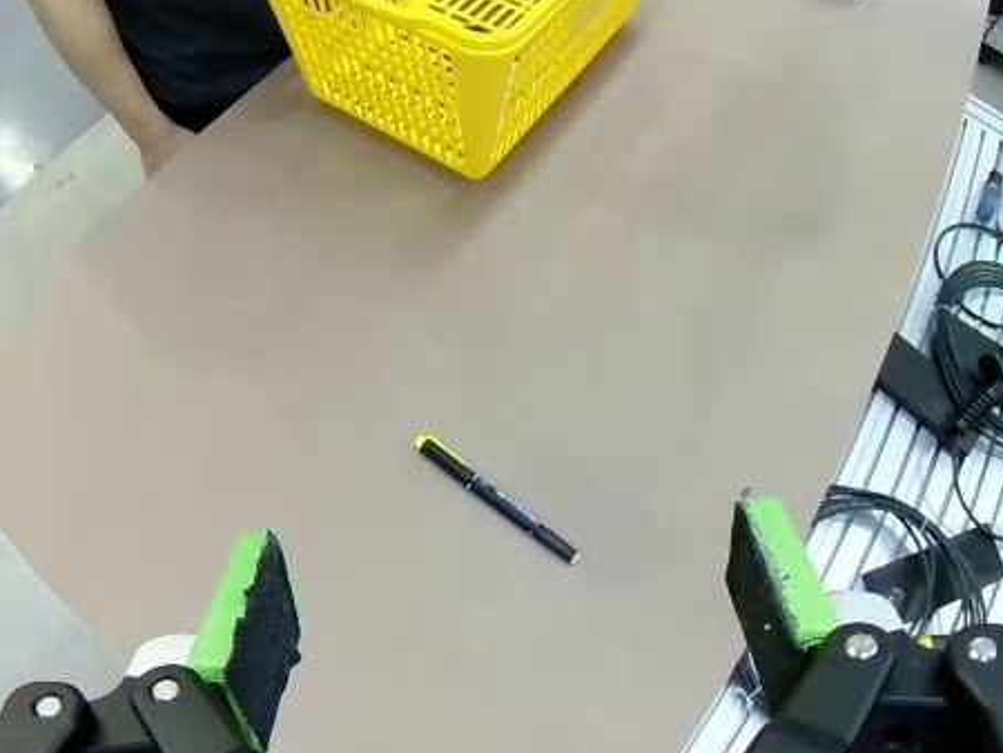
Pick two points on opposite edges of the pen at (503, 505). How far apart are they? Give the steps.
Real size ~ 13.0 cm
Edges: (420, 439), (572, 560)
Apparent size = sqrt((572 - 420)**2 + (560 - 439)**2) = 194 px
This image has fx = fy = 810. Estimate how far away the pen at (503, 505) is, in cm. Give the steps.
Distance = focal length * real size / apparent size = 810 * 13.0 / 194 = 54.3 cm
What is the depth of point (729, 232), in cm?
64.1
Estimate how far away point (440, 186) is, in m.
0.663
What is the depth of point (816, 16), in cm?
79.7
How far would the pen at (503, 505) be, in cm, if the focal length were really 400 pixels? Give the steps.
Distance = focal length * real size / apparent size = 400 * 13.0 / 194 = 26.8 cm
